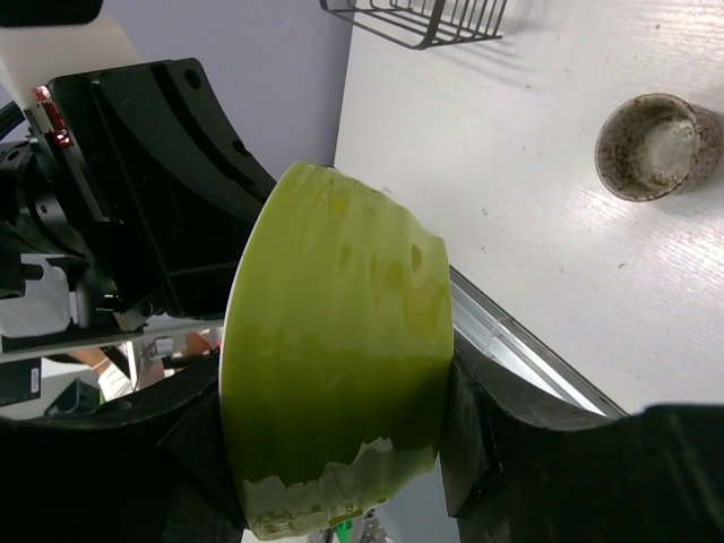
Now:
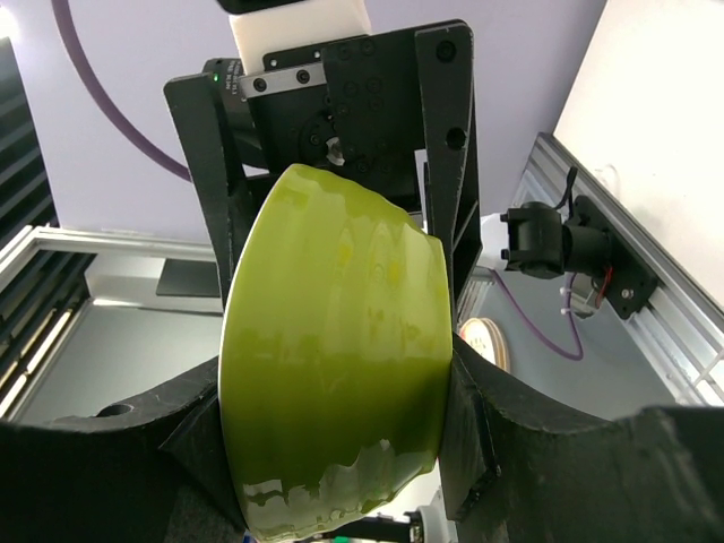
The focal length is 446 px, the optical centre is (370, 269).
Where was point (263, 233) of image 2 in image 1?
moved
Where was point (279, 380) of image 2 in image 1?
moved
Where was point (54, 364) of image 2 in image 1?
out of view
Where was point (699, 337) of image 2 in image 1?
[476, 321]
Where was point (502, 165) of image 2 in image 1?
hidden
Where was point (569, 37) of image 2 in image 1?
[327, 80]
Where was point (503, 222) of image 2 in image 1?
hidden
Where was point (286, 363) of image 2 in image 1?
moved
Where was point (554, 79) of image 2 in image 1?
[323, 117]
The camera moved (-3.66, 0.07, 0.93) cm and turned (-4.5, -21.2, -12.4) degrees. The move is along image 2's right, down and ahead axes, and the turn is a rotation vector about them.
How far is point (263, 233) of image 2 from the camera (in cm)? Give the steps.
Match in image 1: it moved, so can't triangulate
Depth ≈ 10.1 cm
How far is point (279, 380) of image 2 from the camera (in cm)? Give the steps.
Match in image 1: it moved, so can't triangulate
Depth ≈ 9.0 cm
